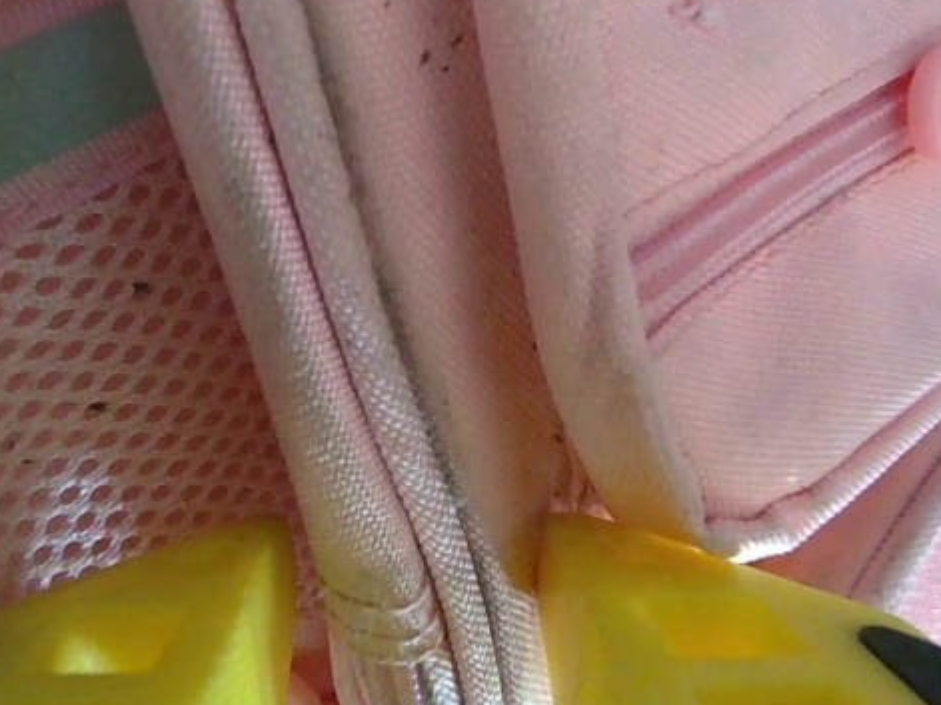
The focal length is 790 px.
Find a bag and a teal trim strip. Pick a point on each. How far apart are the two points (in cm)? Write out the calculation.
Bag: pixel (232, 166), depth ≈ 7.0 cm
Teal trim strip: pixel (36, 100), depth ≈ 7.8 cm
Offset in the image plane ≈ 2.3 cm
Depth offset = 7.8 - 7.0 = 0.8 cm
Straight-line distance = √(offset in the image plane² + depth offset²) = √(2.3² + 0.8²) = 2.4 cm
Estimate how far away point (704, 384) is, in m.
0.099
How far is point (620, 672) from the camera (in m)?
0.061
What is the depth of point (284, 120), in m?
0.069
